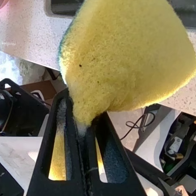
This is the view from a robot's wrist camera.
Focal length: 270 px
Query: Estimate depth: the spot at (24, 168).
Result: It's 12.4 in away.
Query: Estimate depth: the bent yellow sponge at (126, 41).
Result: It's 4.5 in away.
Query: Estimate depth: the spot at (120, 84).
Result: It's 4.5 in away.
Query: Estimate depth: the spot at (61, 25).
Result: It's 19.6 in away.
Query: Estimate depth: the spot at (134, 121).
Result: It's 49.2 in away.
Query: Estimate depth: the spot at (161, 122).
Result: It's 46.3 in away.
